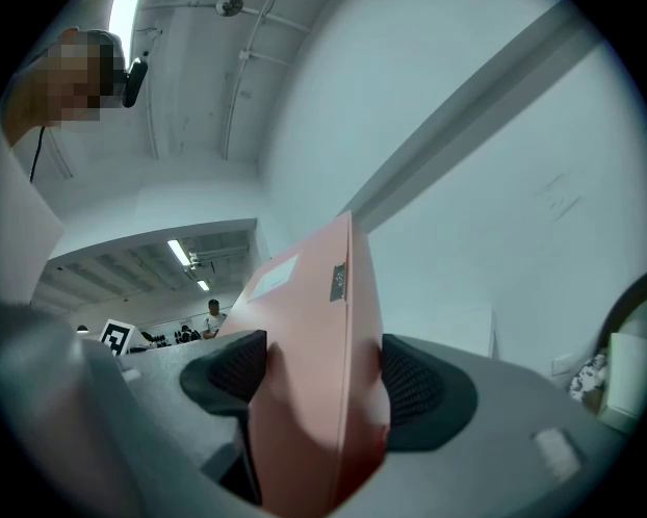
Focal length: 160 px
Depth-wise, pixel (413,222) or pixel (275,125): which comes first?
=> pixel (413,222)
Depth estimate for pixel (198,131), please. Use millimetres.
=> ~1351 millimeters
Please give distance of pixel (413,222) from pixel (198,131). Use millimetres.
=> ~2629 millimeters
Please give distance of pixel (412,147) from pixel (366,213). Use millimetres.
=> ~472 millimeters
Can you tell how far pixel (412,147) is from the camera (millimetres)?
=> ~555 millimeters
